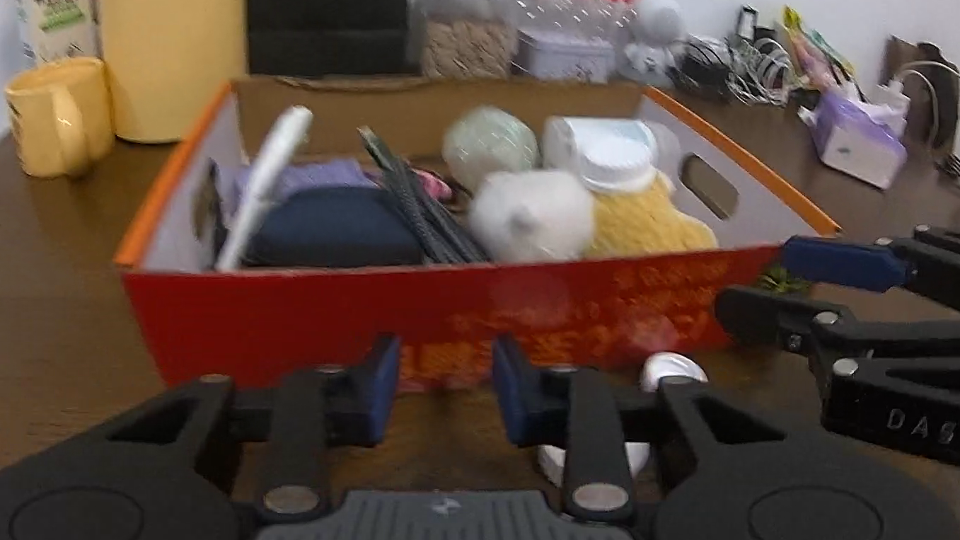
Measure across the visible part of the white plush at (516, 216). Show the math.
Physical span ≈ 6.6 cm
Edge pixels: (467, 216), (593, 216)
Apparent span = 593 - 467 = 126 px
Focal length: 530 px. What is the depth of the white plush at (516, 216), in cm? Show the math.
Depth = focal length × physical span / apparent span = 530 × 6.6 / 126 = 27.8 cm
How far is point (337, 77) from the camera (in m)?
0.55
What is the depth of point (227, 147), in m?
0.32
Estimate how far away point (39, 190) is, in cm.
32.7
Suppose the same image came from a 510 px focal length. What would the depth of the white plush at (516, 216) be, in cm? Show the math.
Depth = focal length × physical span / apparent span = 510 × 6.6 / 126 = 26.7 cm
